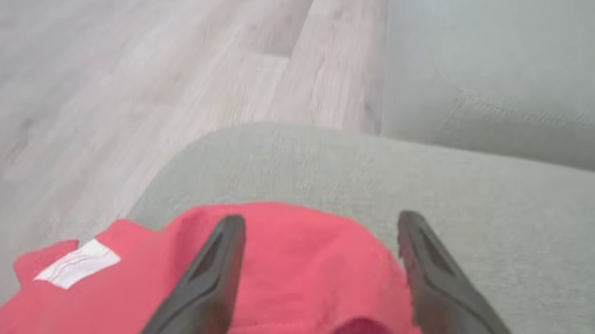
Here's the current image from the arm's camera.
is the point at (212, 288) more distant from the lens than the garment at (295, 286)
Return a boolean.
False
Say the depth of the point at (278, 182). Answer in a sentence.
From the lens, the point at (278, 182) is about 0.30 meters away.
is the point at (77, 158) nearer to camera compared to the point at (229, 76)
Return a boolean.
True
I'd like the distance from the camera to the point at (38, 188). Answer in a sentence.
The distance between the lens and the point at (38, 188) is 0.76 meters.
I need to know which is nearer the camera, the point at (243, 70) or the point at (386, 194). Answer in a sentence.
In this photo, of the point at (243, 70) and the point at (386, 194), the one closer to the camera is the point at (386, 194).
